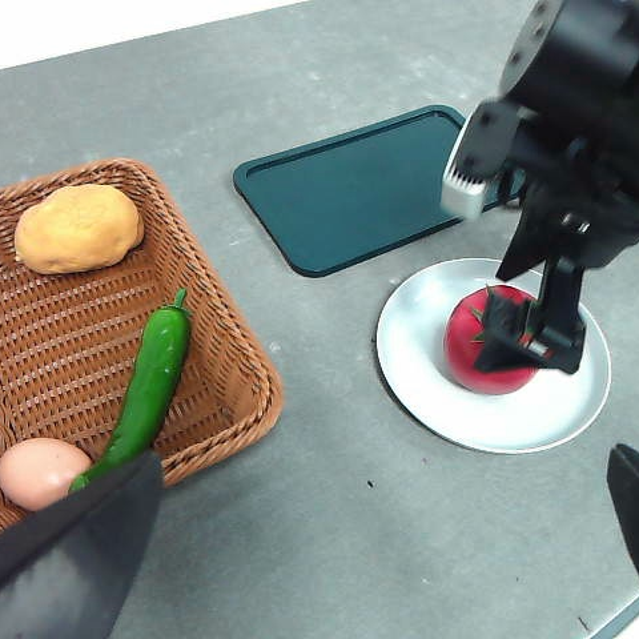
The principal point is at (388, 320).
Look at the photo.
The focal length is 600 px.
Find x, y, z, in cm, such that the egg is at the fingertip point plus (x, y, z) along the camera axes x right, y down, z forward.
(-20.8, 5.9, 23.8)
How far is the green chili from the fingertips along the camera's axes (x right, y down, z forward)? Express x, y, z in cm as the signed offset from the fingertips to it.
(-16.3, 1.1, 29.0)
